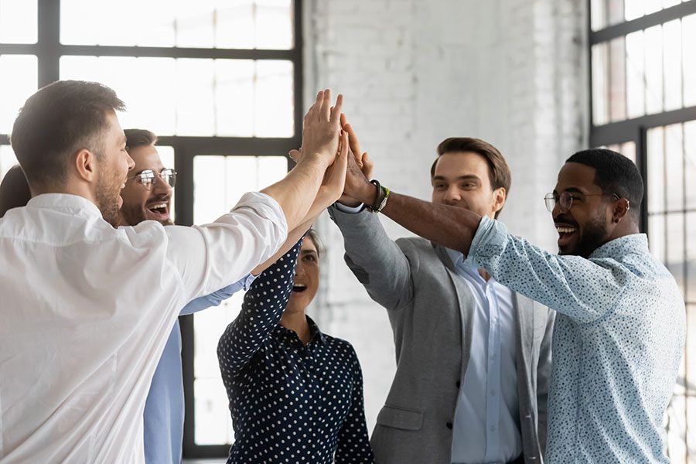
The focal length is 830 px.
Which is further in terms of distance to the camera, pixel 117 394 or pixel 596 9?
pixel 596 9

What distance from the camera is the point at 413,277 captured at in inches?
91.0

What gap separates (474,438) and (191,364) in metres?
2.93

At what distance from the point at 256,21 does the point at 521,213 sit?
196 centimetres

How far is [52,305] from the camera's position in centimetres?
125

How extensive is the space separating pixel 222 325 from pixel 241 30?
178 centimetres

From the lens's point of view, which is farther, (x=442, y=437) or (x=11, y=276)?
(x=442, y=437)

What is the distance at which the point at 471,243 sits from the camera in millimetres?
2031

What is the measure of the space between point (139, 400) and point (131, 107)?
382 centimetres

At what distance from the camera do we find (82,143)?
140 cm

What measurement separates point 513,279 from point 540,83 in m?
2.86

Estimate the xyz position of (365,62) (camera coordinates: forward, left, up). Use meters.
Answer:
(4.86, -0.10, 0.99)

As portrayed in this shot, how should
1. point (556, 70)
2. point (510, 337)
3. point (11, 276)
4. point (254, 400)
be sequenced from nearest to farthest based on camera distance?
point (11, 276) → point (254, 400) → point (510, 337) → point (556, 70)

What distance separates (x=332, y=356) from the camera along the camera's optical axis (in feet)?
6.93

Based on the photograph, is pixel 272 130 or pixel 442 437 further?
pixel 272 130

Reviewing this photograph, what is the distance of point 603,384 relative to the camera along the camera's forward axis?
200 centimetres

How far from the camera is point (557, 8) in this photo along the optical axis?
15.4 feet

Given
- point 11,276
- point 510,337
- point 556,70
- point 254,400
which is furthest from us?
point 556,70

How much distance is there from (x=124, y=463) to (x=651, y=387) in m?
1.33

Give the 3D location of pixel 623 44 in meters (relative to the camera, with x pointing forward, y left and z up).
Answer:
(4.53, -1.50, 1.02)

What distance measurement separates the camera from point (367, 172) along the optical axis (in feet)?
7.26

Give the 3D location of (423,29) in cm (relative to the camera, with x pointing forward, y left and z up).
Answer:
(496, -45, 121)

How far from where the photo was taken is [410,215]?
210 cm
